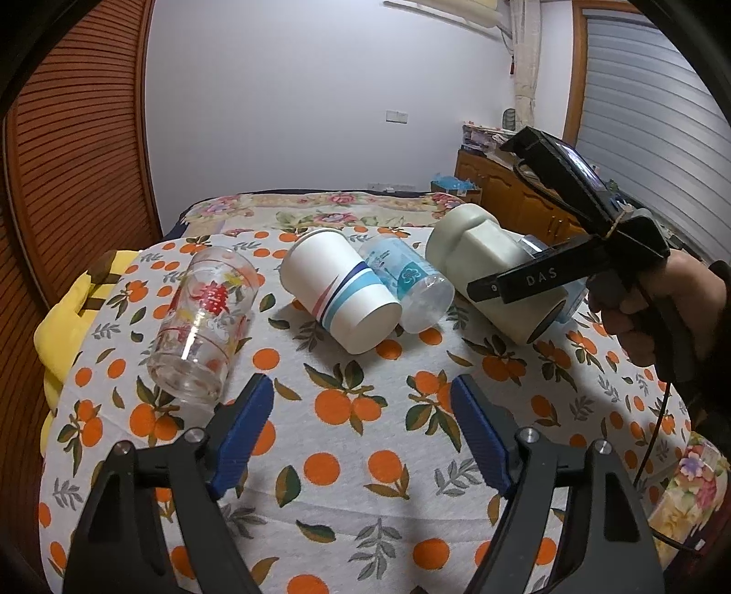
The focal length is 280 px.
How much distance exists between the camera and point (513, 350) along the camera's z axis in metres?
0.231

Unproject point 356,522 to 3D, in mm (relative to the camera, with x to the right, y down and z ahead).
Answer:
(-4, 116, 116)

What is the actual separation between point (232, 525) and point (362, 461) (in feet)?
0.284

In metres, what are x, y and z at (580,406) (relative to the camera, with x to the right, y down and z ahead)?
(0.191, 0.091, 0.181)

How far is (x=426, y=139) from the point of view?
6.363 ft

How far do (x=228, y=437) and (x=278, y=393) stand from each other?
0.356 ft

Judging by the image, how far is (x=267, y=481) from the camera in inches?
5.05

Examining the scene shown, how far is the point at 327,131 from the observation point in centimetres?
175.2

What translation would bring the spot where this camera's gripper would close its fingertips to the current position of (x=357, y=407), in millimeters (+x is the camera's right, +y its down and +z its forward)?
(-4, 33, 45)

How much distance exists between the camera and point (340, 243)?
217 millimetres

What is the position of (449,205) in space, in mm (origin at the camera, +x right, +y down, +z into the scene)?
(432, -493, 1304)

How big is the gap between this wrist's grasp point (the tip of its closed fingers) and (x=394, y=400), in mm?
65

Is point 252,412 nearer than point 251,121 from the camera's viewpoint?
Yes

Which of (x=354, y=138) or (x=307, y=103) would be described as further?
(x=354, y=138)

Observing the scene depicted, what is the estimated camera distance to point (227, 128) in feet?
5.014

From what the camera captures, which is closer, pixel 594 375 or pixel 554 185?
pixel 554 185

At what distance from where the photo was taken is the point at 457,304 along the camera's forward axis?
27.7cm

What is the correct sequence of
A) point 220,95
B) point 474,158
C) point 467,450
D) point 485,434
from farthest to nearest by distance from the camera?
point 474,158 → point 220,95 → point 467,450 → point 485,434

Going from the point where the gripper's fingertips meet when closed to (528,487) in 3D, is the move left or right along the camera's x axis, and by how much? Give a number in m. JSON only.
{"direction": "right", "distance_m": 0.042}

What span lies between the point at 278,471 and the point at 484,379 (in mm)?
164

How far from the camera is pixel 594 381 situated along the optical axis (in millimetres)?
203

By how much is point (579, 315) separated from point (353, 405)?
313 mm

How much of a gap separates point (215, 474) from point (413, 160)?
236.6 cm

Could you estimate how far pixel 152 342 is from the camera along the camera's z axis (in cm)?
19.0

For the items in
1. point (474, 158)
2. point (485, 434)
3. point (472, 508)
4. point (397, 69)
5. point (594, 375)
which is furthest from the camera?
point (474, 158)

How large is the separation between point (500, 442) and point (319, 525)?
10.8 centimetres

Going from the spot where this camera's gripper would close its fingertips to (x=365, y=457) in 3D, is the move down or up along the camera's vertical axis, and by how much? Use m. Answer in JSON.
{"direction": "down", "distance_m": 0.056}
